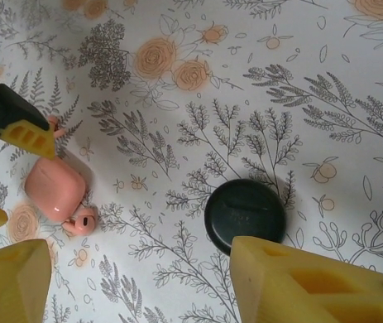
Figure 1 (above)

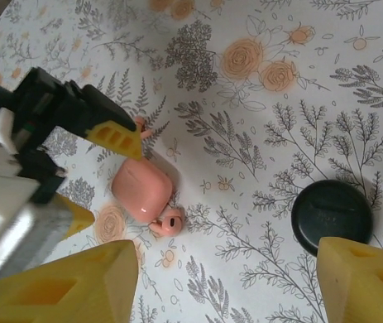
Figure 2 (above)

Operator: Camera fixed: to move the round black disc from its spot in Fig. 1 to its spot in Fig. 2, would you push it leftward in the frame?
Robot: no
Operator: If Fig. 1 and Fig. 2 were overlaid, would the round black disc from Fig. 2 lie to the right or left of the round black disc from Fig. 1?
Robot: right
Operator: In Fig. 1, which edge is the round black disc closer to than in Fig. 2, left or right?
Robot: left
